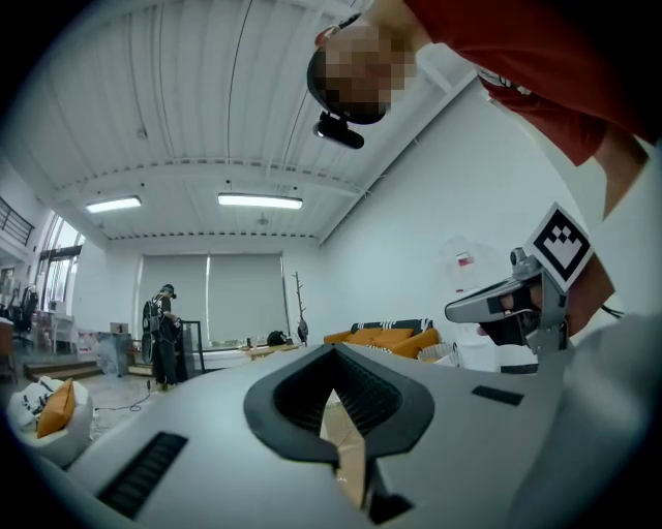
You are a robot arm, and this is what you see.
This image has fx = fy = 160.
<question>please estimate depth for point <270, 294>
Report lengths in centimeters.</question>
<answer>327.4cm</answer>
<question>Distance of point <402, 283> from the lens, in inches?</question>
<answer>73.5in</answer>
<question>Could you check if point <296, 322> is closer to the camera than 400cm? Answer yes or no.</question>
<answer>yes</answer>
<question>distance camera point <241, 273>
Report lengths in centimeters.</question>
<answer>310.8cm</answer>
